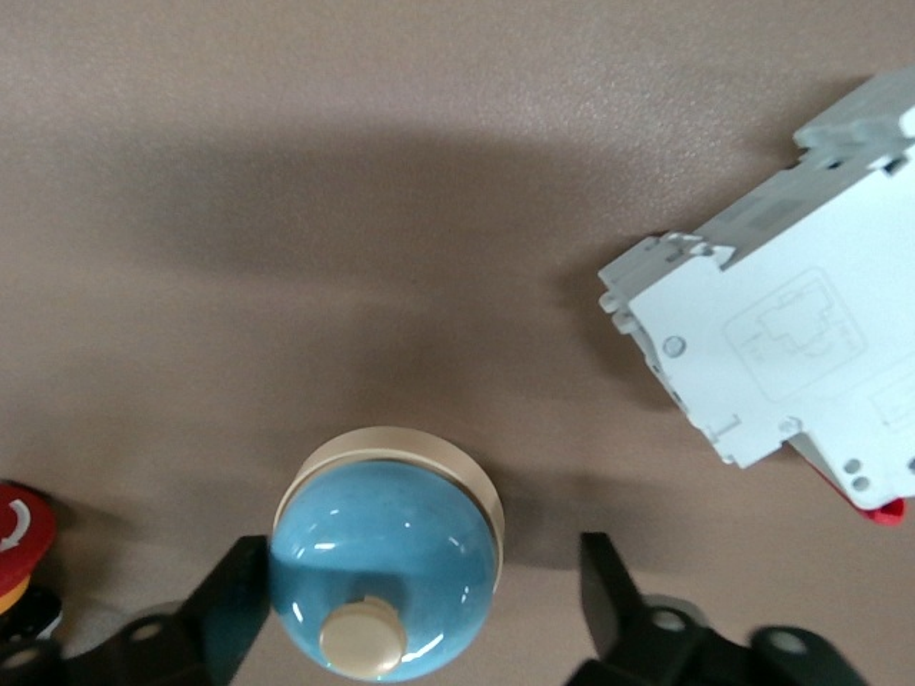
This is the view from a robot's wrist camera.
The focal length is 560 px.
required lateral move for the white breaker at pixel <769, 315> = right
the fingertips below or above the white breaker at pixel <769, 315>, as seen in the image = below
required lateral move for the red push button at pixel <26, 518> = left
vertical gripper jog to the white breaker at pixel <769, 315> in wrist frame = up 7.2 centimetres
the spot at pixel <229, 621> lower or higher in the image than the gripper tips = lower
